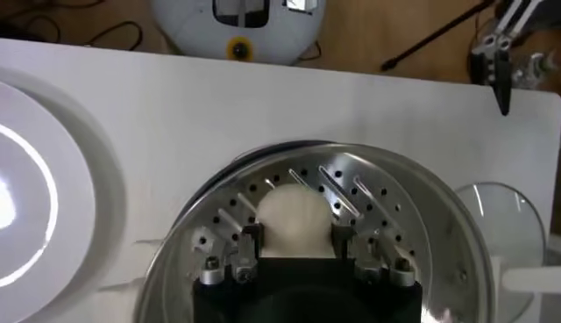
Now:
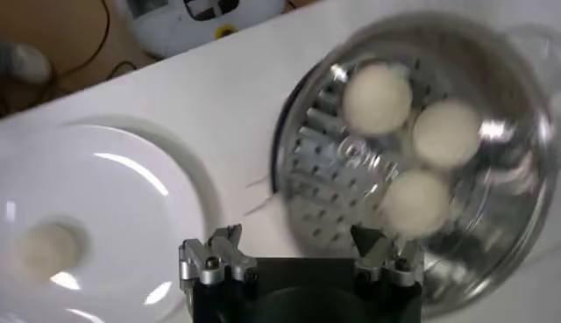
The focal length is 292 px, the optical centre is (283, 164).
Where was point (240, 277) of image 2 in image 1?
on the gripper
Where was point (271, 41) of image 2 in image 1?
[258, 86]
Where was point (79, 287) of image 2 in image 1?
out of view
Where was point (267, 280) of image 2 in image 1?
on the gripper
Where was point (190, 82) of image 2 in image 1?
[151, 89]
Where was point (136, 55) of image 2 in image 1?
[146, 22]
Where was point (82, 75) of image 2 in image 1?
[83, 14]
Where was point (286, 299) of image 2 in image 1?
on the gripper
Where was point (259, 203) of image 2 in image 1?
hidden
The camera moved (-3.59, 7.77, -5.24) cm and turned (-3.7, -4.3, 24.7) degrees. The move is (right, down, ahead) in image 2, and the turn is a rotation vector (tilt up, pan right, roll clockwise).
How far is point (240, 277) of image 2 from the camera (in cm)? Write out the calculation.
In image 1: it moves with the camera, so can't triangulate
Depth ~ 13.9 cm
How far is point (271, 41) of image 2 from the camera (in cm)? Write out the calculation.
In image 1: (258, 86)
Lens distortion: small
Corrected for the turn = (258, 86) rotated by (3.7, 4.3, -24.7) degrees = (244, 80)
Parallax in y = 80 - 41 = 39 px
Pixels from centre = 80 - 164 = -84 px
Depth = (focal length * move down - pixels from centre * move ahead) / parallax = (292 * 7.77 - (-84) * (-5.24)) / 39 = (2268.84 - 440.16) / 39 = 1828.68 / 39 = 46.9 cm
